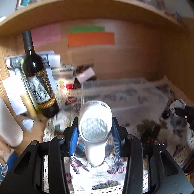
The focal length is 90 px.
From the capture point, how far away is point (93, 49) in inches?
14.48

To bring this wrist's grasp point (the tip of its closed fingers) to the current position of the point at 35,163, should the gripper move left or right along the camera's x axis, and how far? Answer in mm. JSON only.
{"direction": "left", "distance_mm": 41}

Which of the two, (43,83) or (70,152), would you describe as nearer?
(70,152)

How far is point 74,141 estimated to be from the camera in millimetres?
78

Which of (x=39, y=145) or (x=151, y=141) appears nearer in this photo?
(x=39, y=145)

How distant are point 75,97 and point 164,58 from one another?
53.2 cm

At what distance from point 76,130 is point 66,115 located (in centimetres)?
20.8

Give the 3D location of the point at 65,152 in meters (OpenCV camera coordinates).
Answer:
(-0.025, 0.045, 0.061)

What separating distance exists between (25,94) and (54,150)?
0.290 metres

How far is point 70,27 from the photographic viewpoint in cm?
29.0

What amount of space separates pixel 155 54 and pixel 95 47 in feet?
1.178

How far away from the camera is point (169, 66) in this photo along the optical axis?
37.9 centimetres

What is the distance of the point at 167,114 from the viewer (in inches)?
9.56

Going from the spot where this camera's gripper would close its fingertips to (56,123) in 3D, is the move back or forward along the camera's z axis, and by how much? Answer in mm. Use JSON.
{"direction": "forward", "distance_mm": 125}

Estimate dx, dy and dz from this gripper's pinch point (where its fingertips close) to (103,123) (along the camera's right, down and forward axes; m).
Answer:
(0.009, -0.006, -0.036)

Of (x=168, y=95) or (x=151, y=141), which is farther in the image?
(x=168, y=95)

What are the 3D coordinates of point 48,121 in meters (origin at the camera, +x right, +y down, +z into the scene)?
(-0.162, 0.081, 0.268)

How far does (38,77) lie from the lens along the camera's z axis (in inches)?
8.13

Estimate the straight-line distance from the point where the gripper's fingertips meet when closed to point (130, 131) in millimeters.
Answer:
149

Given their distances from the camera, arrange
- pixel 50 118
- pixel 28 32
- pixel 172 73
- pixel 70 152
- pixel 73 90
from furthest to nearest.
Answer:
pixel 172 73
pixel 73 90
pixel 50 118
pixel 28 32
pixel 70 152

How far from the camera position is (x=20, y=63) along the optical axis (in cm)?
20.1

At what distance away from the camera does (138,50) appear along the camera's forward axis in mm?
398

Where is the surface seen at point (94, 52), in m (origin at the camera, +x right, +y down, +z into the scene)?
(-0.012, -0.198, 0.376)

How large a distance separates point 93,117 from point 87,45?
35.5cm

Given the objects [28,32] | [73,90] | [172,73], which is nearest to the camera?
[28,32]

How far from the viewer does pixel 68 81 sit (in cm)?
31.8

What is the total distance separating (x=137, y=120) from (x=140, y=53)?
35.5cm
